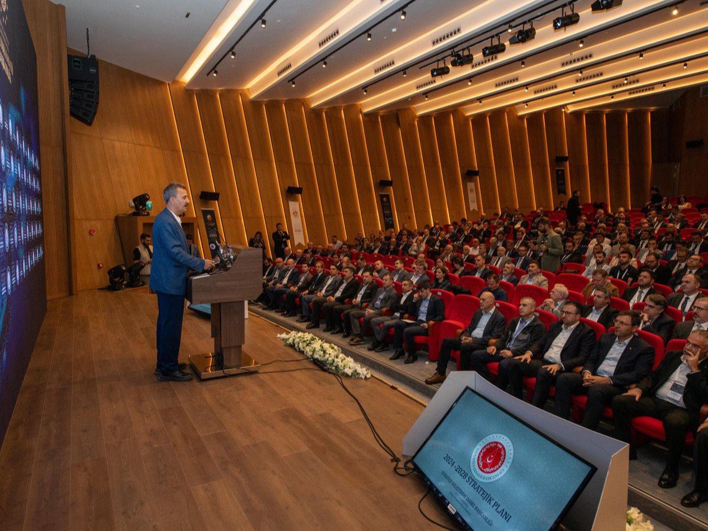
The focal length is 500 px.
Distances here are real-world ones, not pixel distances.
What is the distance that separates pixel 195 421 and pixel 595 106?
1832 centimetres

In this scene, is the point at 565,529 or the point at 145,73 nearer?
the point at 565,529

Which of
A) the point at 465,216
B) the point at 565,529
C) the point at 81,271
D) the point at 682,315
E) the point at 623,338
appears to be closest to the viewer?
the point at 565,529

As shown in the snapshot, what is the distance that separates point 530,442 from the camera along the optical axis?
1.92 m

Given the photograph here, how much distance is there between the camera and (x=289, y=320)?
23.9 feet

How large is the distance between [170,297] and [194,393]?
2.38ft

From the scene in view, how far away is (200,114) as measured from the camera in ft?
38.9

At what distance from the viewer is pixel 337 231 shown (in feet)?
47.7

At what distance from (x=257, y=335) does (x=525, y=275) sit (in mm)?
3400

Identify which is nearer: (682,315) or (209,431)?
(209,431)

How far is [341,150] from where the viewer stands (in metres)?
14.8

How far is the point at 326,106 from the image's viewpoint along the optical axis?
46.8ft

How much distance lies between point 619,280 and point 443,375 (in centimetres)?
259

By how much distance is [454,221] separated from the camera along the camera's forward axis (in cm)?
1563

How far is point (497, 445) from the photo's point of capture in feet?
6.64

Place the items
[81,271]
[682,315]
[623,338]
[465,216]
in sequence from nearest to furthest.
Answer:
[623,338]
[682,315]
[81,271]
[465,216]

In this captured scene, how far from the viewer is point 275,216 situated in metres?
13.2

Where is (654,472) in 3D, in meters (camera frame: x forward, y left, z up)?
(3.01, -1.79, -1.23)

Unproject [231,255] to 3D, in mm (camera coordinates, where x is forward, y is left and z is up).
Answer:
(3817, 940, 76)

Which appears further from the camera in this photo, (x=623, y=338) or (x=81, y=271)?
(x=81, y=271)

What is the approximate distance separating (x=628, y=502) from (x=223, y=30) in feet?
29.0

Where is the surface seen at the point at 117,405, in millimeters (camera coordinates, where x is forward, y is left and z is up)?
(3367, 1616, -956)

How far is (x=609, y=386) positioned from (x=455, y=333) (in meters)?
1.73
